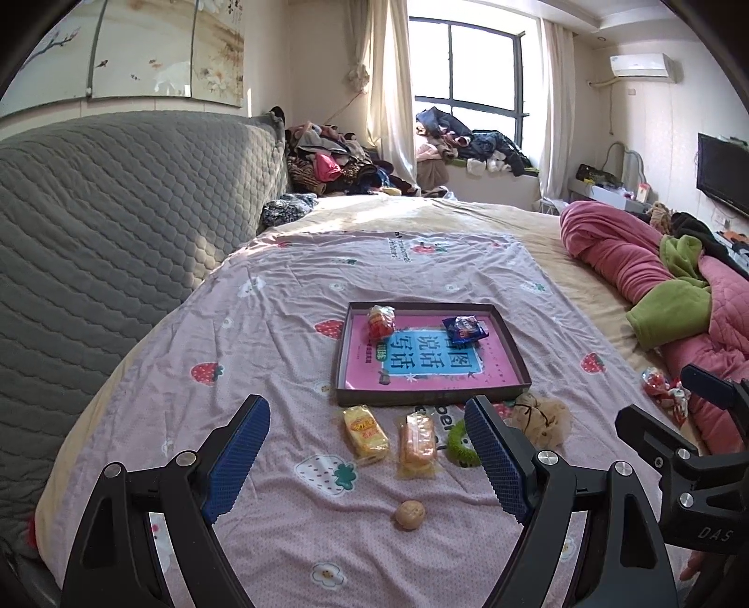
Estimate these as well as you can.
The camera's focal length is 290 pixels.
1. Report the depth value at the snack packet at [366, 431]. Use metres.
~0.345 m.
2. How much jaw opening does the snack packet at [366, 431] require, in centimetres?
~4.3 cm.
